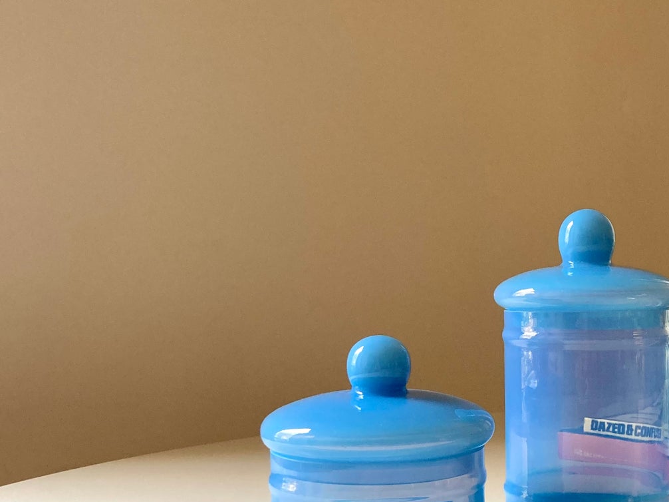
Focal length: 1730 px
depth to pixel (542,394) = 86.9 cm
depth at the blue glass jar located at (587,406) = 86.3 cm
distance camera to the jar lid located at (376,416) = 77.5 cm
